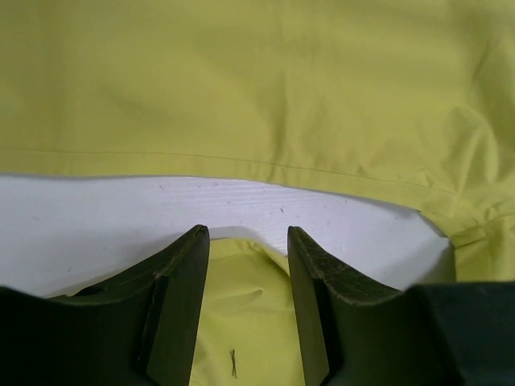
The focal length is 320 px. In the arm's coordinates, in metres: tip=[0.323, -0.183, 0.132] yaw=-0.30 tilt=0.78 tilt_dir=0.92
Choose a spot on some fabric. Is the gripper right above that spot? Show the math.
Fabric: pixel (247, 315)
Going straight down, the gripper lands at: (206, 195)
Gap right in the picture ≈ 0.033 m
Gap up in the picture ≈ -0.114 m
Picture right, in the arm's axes = (cos(yaw), sin(yaw)) = (cos(-0.30), sin(-0.30)) = (0.955, -0.296)
Picture up, in the arm's axes = (-sin(yaw), cos(yaw)) = (0.296, 0.955)
Move = gap right × picture right + gap up × picture up = 0.033 × (0.955, -0.296) + (-0.114) × (0.296, 0.955) = (-0.002, -0.119) m
Goal = tip + move = (0.323, -0.183) + (-0.002, -0.119) = (0.321, -0.302) m
Length of the move = √((-0.002)² + (-0.119)²) = 0.119 m
Lined up (within 0.02 m)? 0.119 ≥ 0.02, so no
